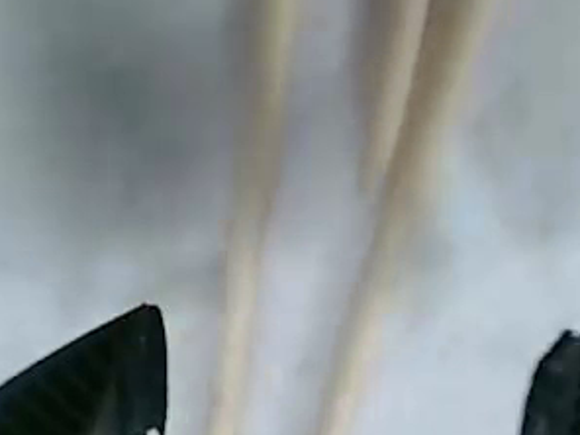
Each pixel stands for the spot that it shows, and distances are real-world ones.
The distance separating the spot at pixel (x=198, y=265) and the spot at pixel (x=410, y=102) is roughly 4.6 centimeters.
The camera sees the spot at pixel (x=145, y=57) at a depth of 14.0 centimeters.
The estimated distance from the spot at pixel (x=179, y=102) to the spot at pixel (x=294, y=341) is 5.1 centimeters.
